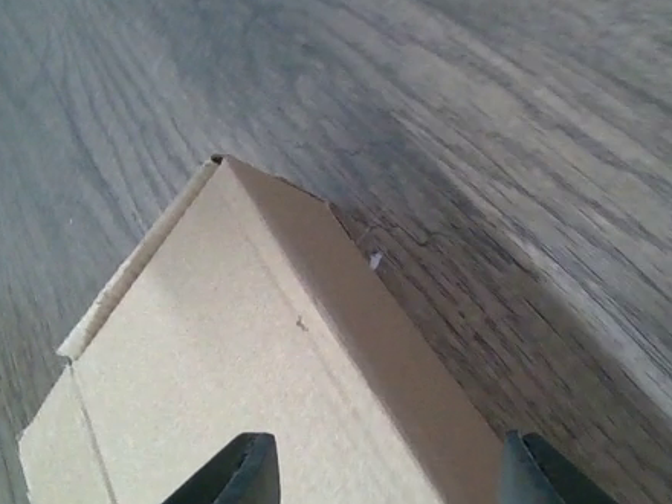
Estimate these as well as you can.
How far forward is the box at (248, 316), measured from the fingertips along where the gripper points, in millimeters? 57 millimeters
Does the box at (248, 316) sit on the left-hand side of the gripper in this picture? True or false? true
